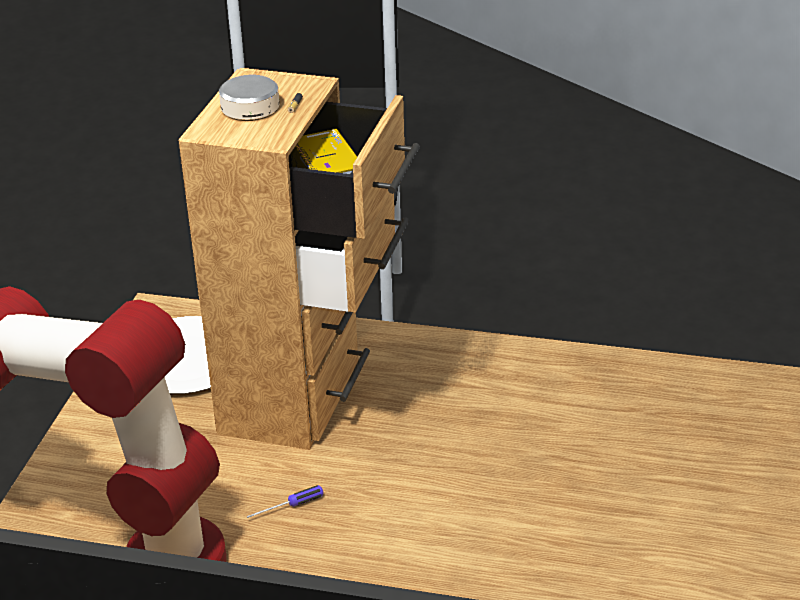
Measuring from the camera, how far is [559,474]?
223.8 cm

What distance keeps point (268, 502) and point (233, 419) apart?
0.170 m

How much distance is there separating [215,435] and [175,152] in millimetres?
2361

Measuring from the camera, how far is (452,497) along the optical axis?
7.225 ft

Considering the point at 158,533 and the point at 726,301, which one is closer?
the point at 158,533

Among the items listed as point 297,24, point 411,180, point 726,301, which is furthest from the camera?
point 411,180

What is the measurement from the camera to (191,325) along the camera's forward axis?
2.565m

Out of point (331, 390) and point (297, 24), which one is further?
point (297, 24)

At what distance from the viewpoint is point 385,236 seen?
2.239 m

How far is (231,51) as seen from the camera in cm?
362.5

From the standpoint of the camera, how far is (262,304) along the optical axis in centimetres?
215.7

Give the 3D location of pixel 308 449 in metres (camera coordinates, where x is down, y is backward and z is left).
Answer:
(0.236, -2.300, 0.145)

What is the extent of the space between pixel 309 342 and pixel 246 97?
1.257 feet

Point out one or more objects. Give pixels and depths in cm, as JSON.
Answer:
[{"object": "can", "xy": [249, 97], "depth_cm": 205.8}]

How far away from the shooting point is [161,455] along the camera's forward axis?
194.1 cm

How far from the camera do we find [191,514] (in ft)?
6.620

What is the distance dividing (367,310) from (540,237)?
1.930ft

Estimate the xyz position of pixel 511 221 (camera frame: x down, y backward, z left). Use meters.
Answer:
(-0.225, -4.175, -0.320)
